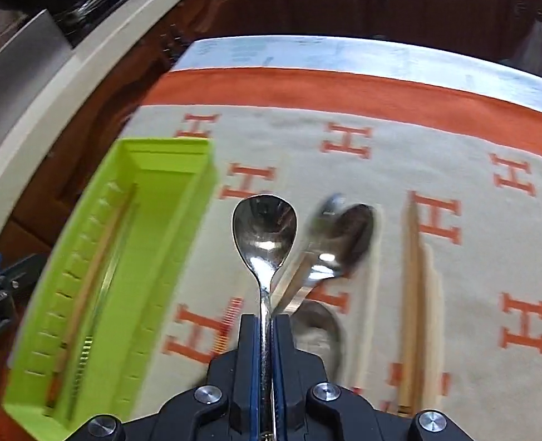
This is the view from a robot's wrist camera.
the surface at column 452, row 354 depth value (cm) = 21.2
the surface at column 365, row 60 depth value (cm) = 40.4
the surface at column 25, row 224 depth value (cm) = 34.6
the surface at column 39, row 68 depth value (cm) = 34.5
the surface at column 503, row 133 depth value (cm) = 30.3
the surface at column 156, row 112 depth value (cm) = 41.9
